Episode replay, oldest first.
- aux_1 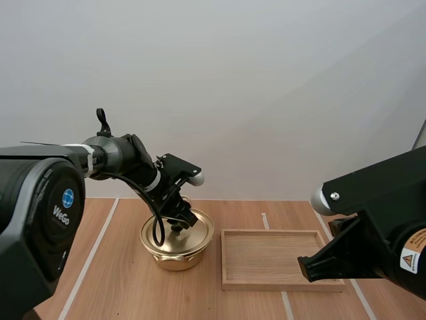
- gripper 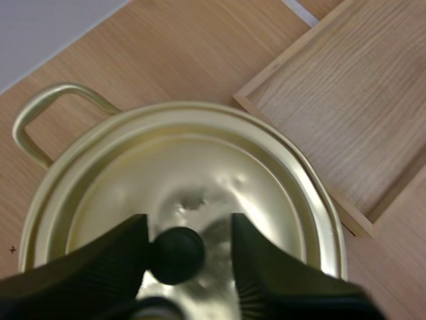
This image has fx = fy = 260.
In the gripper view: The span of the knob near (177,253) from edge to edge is 2.5 cm.
